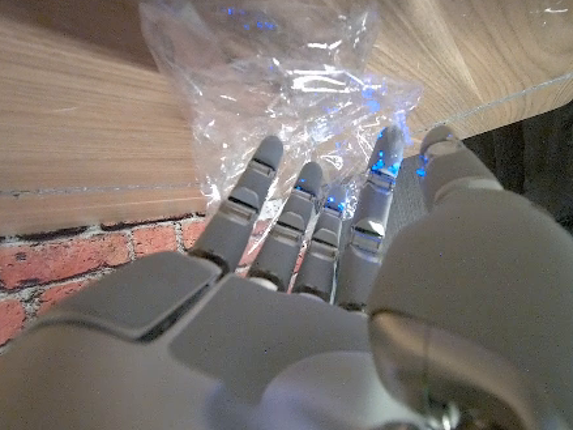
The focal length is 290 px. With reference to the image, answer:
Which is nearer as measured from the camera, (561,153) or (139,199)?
(139,199)

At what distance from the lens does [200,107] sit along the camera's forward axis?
0.157 m

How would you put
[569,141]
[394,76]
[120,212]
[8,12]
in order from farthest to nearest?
[569,141] > [120,212] > [394,76] > [8,12]

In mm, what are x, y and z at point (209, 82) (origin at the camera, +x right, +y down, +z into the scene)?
(-35, -58, 149)

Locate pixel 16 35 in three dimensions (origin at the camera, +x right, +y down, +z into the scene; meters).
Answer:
(-0.093, -0.058, 0.123)

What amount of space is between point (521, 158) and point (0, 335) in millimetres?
1452

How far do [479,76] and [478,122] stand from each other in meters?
0.224

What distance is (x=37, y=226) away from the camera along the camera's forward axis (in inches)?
18.90

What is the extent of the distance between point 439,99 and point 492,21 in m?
0.123

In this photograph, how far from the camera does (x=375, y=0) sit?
12.8 centimetres

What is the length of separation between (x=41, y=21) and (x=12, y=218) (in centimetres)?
37.0

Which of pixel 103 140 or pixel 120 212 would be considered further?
pixel 120 212

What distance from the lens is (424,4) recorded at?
134 millimetres

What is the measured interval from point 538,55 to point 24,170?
1.347ft

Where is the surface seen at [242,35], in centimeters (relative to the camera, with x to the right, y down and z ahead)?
(-1.8, -7.1, 13.4)

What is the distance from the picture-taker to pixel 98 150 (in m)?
0.244

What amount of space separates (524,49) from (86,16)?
0.869 feet

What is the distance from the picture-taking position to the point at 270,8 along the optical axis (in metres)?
0.125

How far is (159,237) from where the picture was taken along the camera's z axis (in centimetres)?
66.3

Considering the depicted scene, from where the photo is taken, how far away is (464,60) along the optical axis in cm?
20.0

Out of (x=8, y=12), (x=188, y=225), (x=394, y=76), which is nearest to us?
(x=8, y=12)

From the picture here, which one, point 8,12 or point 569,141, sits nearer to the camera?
point 8,12

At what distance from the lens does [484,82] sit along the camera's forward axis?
25.4cm
